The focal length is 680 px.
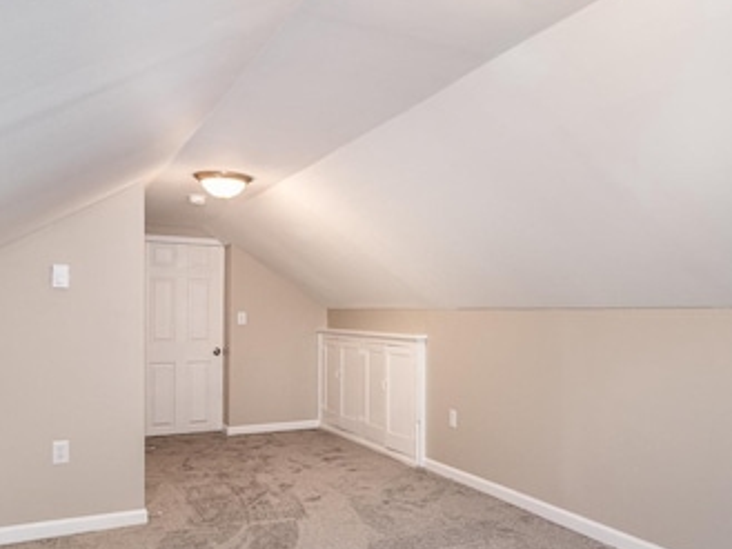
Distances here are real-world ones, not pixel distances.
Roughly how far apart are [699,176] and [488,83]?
79 cm

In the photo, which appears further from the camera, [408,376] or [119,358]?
[408,376]

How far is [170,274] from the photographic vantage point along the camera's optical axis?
6707 mm

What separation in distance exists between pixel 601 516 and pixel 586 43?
2.42m

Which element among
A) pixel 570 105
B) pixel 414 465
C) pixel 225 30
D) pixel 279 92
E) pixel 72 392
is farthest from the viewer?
pixel 414 465

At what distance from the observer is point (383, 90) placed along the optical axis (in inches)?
103

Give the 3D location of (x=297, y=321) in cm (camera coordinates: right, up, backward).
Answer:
(-66, -49, -695)

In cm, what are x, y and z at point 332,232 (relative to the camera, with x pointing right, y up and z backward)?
(-21, 28, -478)

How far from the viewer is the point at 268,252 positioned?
20.9 ft

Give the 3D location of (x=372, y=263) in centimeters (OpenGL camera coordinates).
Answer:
(7, 7, -487)

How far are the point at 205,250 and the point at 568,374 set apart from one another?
425cm

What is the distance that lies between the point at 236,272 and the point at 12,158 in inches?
186

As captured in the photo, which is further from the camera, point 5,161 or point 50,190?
point 50,190

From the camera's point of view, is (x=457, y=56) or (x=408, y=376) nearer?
(x=457, y=56)

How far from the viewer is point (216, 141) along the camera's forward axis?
11.0ft

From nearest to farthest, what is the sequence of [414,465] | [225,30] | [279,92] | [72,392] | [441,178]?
[225,30]
[279,92]
[441,178]
[72,392]
[414,465]

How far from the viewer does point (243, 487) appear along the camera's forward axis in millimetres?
4594

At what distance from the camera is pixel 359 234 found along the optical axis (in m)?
4.51

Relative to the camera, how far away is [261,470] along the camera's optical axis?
5104mm

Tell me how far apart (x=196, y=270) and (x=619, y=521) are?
4.80 metres

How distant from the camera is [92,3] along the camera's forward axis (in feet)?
4.10

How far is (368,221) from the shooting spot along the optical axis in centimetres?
421

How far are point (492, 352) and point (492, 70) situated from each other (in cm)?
234
